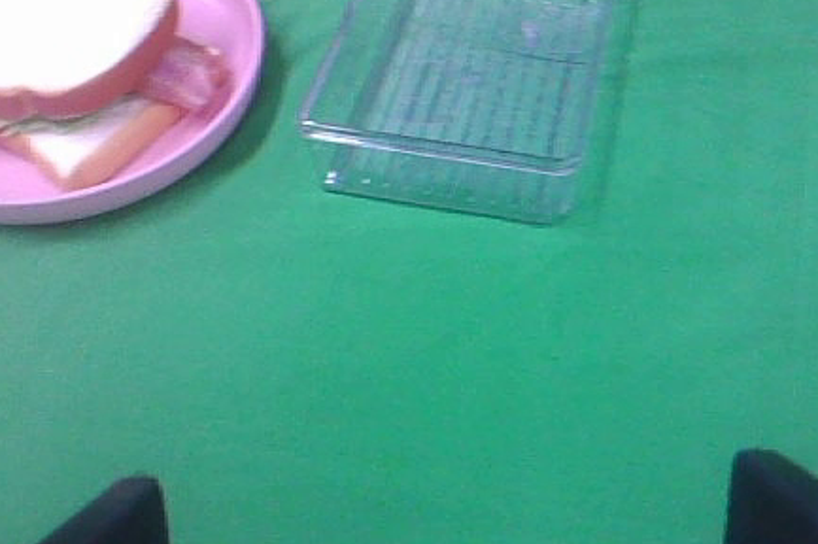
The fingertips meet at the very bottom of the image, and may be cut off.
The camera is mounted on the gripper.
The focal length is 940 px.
Am I, at my fingertips, closer than 300 mm to the bacon? True or false?
false
How deep is the white bread slice at x=34, y=27 relative to the fingertips, in the gripper's pointing direction, in millimeters? Number only.
383
Aligning with the white bread slice at x=34, y=27. Lateral correction? Vertical correction, in millimeters? Number only. Count left and down as positive.
(186, -24)
